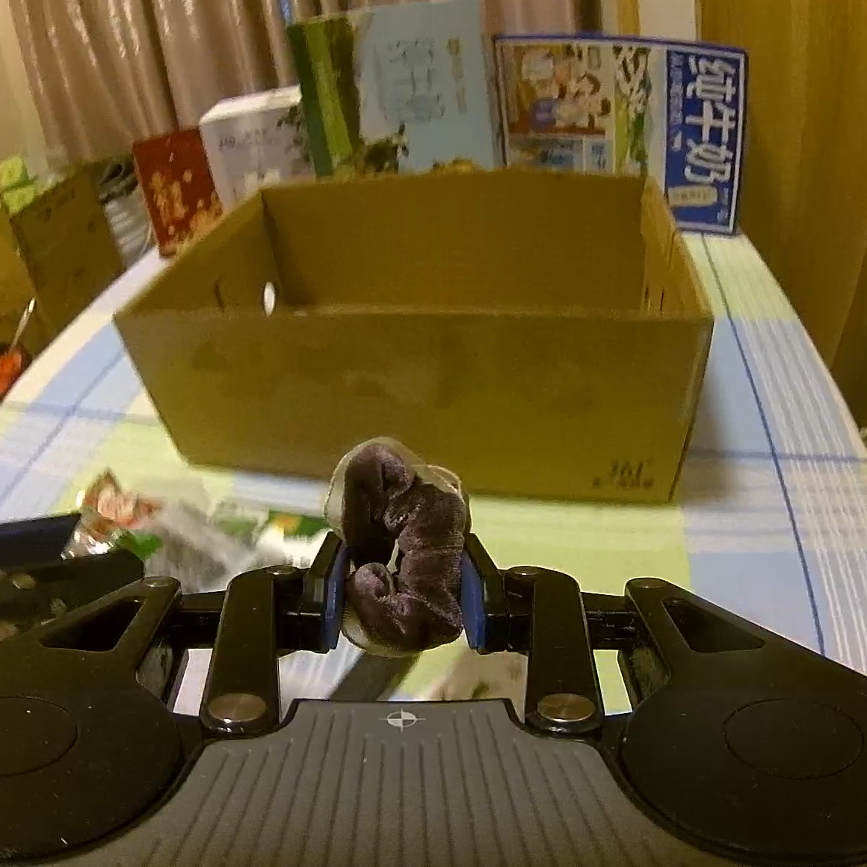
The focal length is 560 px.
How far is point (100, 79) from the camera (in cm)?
140.5
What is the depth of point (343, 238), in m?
0.469
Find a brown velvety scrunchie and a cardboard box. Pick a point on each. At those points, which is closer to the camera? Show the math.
Brown velvety scrunchie: pixel (387, 501), depth ≈ 13.5 cm
Cardboard box: pixel (516, 325), depth ≈ 24.6 cm
Compare the depths: 13.5 < 24.6
Closer to the camera: brown velvety scrunchie
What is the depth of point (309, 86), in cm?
51.9
